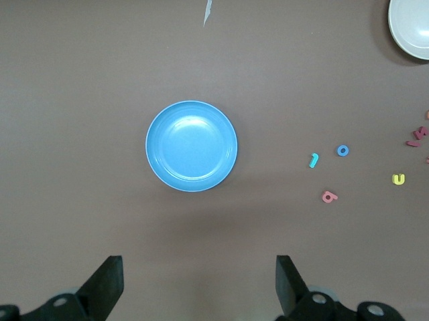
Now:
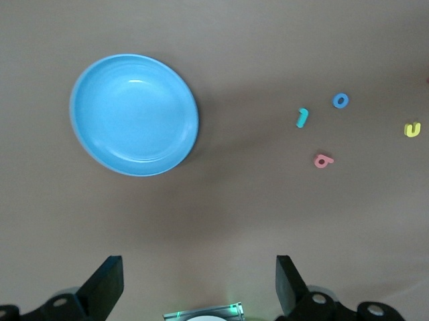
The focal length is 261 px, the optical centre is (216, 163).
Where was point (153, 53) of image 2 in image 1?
[211, 103]
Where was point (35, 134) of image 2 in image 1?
[111, 150]
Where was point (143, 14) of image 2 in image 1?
[208, 77]
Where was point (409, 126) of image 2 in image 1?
[396, 176]
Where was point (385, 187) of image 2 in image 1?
[380, 226]
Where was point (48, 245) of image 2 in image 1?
[92, 247]
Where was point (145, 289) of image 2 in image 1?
[165, 303]
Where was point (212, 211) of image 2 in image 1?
[236, 231]
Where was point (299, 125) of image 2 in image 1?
[311, 166]
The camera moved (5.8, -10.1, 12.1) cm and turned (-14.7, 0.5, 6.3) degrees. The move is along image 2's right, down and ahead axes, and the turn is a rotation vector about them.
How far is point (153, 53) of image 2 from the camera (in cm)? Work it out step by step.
Same point in image 1: (211, 103)
Lens distortion: small
Corrected for the turn = (211, 103) rotated by (14.7, -0.5, -6.3) degrees = (197, 28)
Parallax in x = 197 − 153 = 44 px
Pixels from centre = 197 − 216 = -19 px
Depth = (focal length × move right − pixels from centre × move ahead) / parallax = (261 × 5.8 − (-19) × 12.1) / 44 = (1513.8 − (-229.9)) / 44 = 1743.7 / 44 = 39.6 cm
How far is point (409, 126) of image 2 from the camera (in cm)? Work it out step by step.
Same point in image 1: (396, 176)
Lens distortion: small
Corrected for the turn = (396, 176) rotated by (14.7, -0.5, -6.3) degrees = (395, 88)
Parallax in y = 88 − 126 = -38 px
Pixels from centre = 88 − 163 = -75 px
Depth = (focal length × move down − pixels from centre × move ahead) / parallax = (261 × (-10.1) − (-75) × 12.1) / (-38) = (-2636.1 − (-907.5)) / (-38) = -1728.6 / (-38) = 45.5 cm
